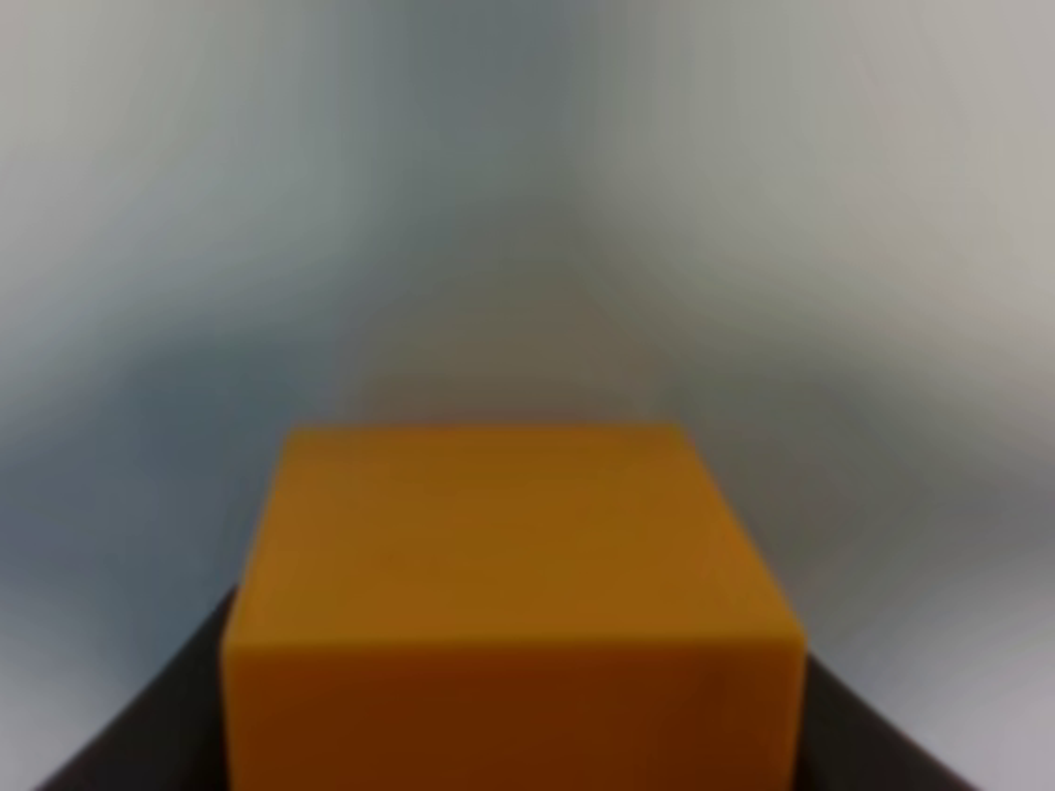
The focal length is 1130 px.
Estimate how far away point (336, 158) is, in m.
0.126
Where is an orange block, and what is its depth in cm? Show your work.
Position in the image: (478, 608)
Edges: (235, 609), (787, 609)
Size in pixels = 787 - 235 = 552 px
True size ~ 4.3 cm
Depth = focal length * true size / size in pixels = 1130 * 4.3 / 552 = 8.8 cm
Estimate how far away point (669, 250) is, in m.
0.128
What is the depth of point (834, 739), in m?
0.090
